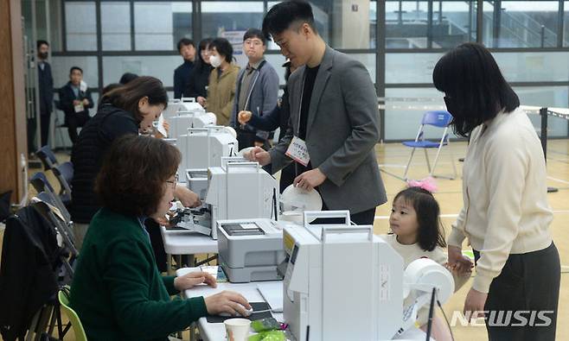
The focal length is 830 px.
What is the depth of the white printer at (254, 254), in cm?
251.6
